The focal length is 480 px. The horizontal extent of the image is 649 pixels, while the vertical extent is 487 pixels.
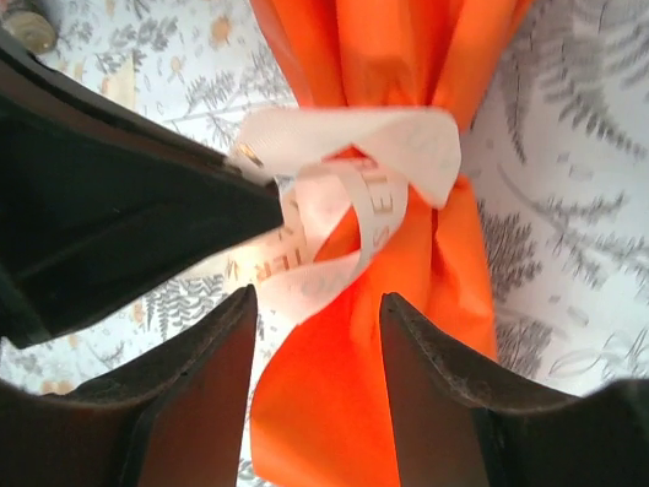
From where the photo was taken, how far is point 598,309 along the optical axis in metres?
0.20

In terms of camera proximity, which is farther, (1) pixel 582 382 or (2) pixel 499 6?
(1) pixel 582 382

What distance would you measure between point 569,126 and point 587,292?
6.8 centimetres

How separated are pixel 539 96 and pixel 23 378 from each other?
0.58 metres

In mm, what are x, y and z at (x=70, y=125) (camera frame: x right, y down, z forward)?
(-60, -28, 114)

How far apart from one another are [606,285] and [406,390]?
5.14 inches

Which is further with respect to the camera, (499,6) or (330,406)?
(330,406)

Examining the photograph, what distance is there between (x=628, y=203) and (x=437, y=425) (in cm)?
15.4

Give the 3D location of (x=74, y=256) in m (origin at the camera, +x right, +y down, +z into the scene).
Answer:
(-0.069, 0.004, 0.133)

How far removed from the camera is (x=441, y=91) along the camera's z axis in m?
0.18

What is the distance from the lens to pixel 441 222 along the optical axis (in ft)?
0.60

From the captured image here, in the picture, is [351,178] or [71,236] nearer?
[71,236]

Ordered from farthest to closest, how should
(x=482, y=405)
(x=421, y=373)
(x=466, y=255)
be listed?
(x=466, y=255) → (x=421, y=373) → (x=482, y=405)

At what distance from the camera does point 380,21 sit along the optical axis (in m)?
0.17

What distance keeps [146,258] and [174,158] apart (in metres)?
0.03

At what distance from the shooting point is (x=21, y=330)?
0.417ft

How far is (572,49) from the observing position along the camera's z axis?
0.636 feet

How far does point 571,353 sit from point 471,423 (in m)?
0.17

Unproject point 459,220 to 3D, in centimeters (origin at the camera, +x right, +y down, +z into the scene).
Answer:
(5.1, -0.9, 18.1)

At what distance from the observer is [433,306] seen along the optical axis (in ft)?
0.60

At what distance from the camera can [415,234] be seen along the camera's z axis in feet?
0.60

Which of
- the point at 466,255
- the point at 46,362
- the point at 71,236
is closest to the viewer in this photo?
the point at 71,236

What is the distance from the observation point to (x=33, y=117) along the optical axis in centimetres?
10.7
